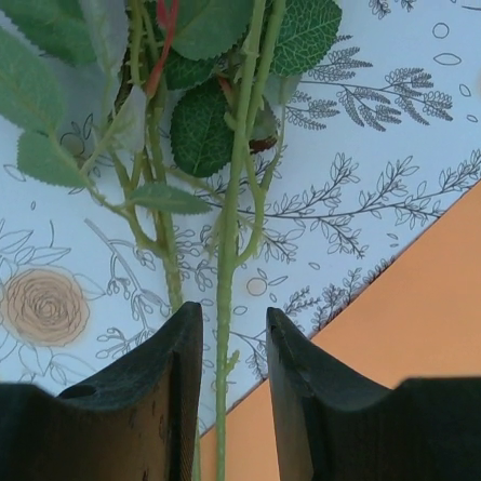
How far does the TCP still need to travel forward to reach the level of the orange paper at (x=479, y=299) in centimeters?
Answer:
Roughly 3.5 centimeters
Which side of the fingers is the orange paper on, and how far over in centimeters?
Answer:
11.8 centimeters right
